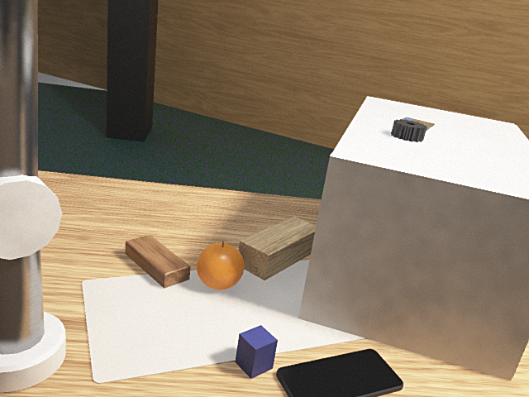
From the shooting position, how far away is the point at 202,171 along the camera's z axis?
3270 millimetres

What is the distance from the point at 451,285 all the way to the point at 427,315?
0.054 meters

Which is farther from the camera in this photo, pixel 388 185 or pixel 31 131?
pixel 388 185

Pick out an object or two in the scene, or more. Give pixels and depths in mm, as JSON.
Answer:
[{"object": "block", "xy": [277, 247], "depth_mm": 806}, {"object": "phone", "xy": [340, 376], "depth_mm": 611}]

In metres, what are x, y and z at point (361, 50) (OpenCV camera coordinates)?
(0.743, -1.135, 3.818)

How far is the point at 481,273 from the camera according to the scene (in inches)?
24.33

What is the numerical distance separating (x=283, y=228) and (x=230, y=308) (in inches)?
8.05

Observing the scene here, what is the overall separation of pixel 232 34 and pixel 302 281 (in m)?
3.757

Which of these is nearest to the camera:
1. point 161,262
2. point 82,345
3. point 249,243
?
point 82,345

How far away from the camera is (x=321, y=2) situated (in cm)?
383.7

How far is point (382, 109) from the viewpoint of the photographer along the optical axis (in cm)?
93.7

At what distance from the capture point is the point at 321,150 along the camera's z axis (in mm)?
4059

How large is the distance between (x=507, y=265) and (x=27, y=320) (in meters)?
0.554

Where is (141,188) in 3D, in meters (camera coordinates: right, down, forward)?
(-0.262, -0.020, 1.067)

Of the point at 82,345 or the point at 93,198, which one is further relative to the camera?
the point at 93,198

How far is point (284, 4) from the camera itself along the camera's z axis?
396.3 centimetres

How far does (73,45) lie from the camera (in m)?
4.991

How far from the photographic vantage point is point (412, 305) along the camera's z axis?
66.0 cm
